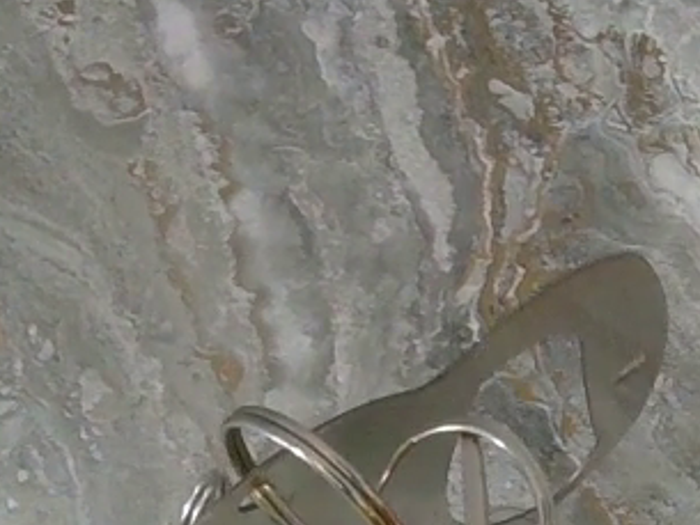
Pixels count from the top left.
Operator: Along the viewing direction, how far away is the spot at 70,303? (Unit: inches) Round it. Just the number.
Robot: 10
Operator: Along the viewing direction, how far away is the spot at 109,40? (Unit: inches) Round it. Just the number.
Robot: 11
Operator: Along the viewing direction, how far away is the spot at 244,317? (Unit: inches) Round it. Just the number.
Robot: 10
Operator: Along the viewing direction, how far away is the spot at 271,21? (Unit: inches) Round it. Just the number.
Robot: 11
